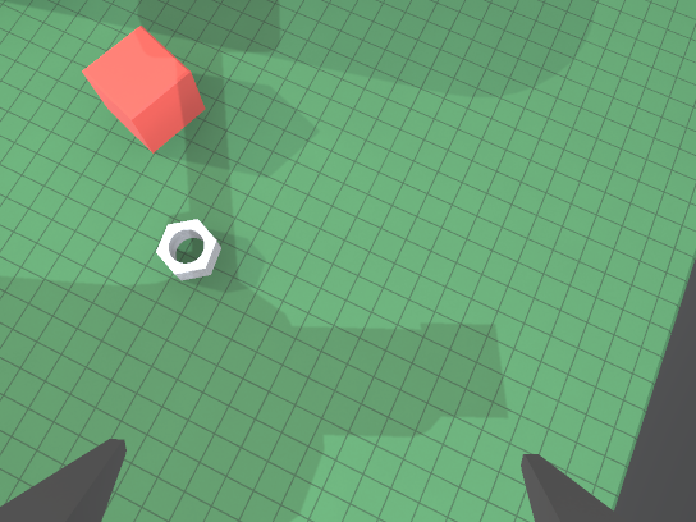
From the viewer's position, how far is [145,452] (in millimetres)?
197

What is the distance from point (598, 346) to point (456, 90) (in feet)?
0.380

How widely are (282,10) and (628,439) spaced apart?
218 millimetres

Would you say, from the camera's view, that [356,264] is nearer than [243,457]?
No

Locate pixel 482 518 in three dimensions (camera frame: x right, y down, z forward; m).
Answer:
(0.046, 0.087, 0.196)

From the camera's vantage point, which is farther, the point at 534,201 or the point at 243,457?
the point at 534,201

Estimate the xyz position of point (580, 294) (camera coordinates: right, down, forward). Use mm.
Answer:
(87, 13, 218)

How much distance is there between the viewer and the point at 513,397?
0.207 metres

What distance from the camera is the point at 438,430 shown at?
0.667 ft

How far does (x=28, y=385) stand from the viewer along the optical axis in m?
0.202

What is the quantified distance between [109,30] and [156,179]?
0.241ft

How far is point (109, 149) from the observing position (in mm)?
227

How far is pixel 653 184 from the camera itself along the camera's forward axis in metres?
0.232

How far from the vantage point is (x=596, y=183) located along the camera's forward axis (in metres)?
0.231

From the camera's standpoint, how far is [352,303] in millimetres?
214

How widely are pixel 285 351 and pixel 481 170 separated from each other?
4.13 inches
